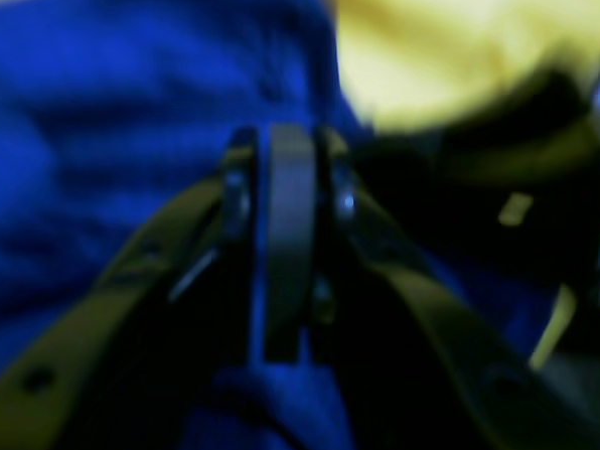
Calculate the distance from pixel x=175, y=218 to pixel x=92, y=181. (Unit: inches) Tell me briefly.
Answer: In the real scene, pixel x=175, y=218 and pixel x=92, y=181 are separated by 3 inches, point to point.
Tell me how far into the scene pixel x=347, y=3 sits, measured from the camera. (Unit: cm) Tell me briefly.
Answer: The range from the camera to pixel x=347, y=3 is 24 centimeters.
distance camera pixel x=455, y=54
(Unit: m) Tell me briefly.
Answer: From where the picture was taken, pixel x=455, y=54 is about 0.28 meters away.
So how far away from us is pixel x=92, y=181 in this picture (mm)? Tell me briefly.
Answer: From where the picture was taken, pixel x=92, y=181 is about 162 millimeters away.
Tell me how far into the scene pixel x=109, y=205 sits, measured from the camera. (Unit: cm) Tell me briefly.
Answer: The range from the camera to pixel x=109, y=205 is 16 centimeters.
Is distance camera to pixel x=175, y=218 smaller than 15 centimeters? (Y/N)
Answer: Y
